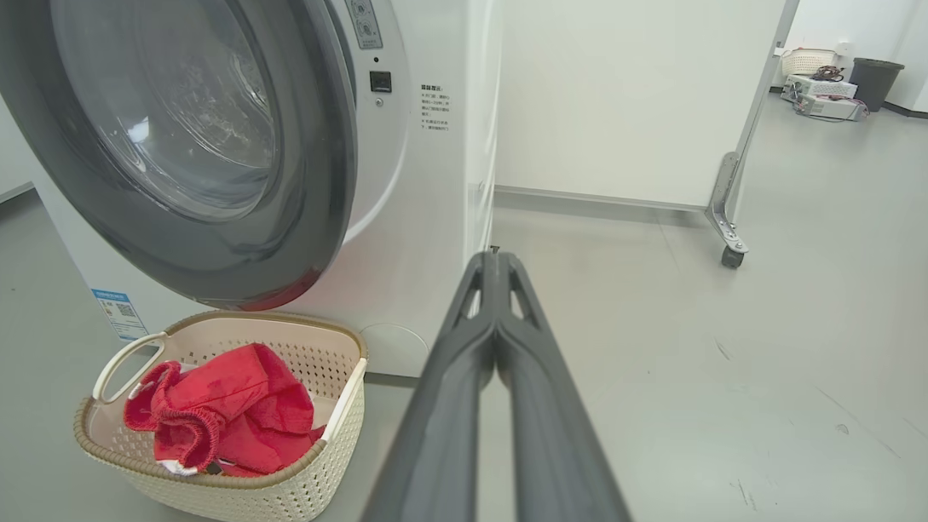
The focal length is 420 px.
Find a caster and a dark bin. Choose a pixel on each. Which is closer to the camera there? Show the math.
Caster: pixel (730, 257), depth ≈ 90.2 cm
Dark bin: pixel (874, 74), depth ≈ 216.1 cm
Comparison: 90.2 < 216.1
Answer: caster
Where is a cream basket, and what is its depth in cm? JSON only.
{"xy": [279, 500], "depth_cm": 37.9}
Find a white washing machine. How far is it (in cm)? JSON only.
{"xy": [314, 215], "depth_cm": 32.9}
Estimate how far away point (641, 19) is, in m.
0.81
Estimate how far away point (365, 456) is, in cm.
51.4
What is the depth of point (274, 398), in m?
0.46
